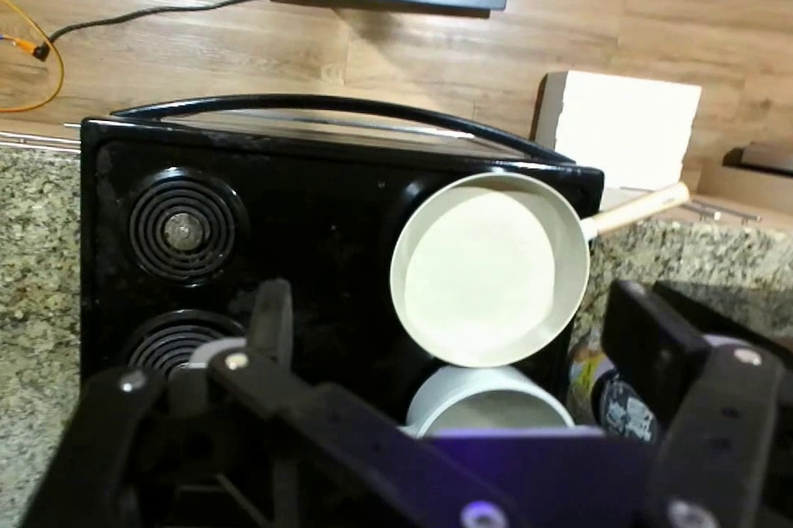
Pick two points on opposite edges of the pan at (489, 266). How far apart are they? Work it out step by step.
Actual size ≈ 24.7 cm
Opposite edges: (461, 178), (582, 295)
Size in pixels = √((582 - 461)² + (295 - 178)²) = 168 px
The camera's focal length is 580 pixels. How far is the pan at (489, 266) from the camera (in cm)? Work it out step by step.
Distance from the camera = focal length · actual size / size in pixels = 580 · 24.7 / 168 = 85.3 cm
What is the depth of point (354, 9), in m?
1.634
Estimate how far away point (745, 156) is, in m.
1.727
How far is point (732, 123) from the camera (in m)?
1.811
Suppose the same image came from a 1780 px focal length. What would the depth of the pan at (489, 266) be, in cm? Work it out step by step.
Distance from the camera = focal length · actual size / size in pixels = 1780 · 24.7 / 168 = 261.7 cm
